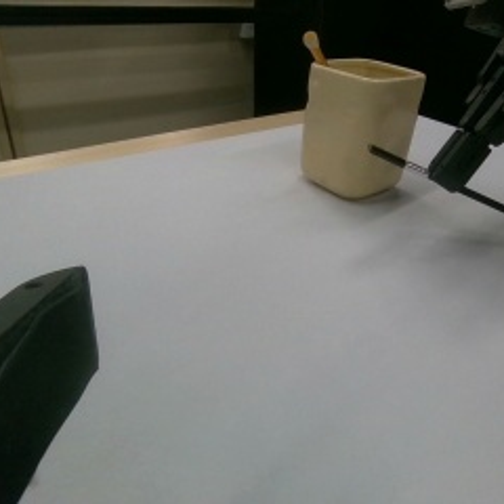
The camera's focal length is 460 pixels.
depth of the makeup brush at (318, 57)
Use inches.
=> Roughly 15.7 inches
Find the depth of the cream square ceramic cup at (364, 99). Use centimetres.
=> Roughly 37.1 centimetres
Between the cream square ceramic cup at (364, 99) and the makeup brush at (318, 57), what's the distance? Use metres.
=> Roughly 0.065 metres
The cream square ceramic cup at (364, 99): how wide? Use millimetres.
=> Roughly 97 millimetres
